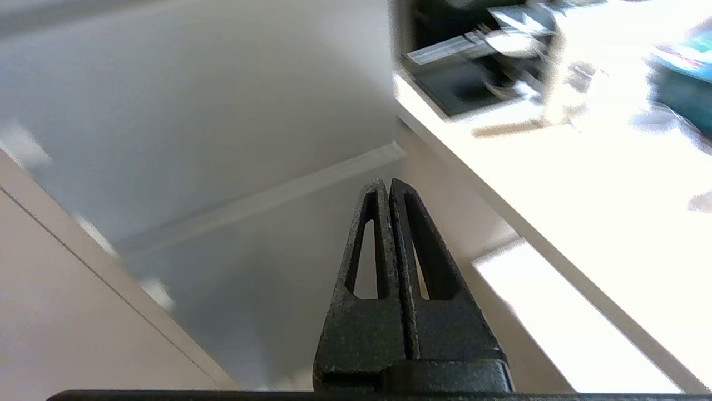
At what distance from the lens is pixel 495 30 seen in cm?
88.5

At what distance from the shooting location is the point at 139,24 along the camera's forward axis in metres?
0.493

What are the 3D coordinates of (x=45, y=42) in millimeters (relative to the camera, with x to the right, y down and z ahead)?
(-415, -207, 474)

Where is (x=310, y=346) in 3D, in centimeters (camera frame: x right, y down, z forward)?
(-15.0, 46.1, 112.9)

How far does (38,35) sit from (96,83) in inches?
3.06

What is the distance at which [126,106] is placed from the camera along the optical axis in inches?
21.54

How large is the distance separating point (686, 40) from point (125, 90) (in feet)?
3.196

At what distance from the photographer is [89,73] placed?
506 mm

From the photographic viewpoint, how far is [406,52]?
0.910 m

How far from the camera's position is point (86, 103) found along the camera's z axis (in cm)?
52.6

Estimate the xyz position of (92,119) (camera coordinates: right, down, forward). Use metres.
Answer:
(-0.403, -0.121, 0.540)

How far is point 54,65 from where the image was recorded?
0.489 m

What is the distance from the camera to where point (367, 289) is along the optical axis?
1.020m

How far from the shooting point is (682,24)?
0.607 metres

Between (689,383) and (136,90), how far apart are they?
770 mm

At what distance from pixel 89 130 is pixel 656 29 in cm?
93.5

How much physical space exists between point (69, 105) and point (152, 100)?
108 millimetres

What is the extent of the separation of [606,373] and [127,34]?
1459 millimetres
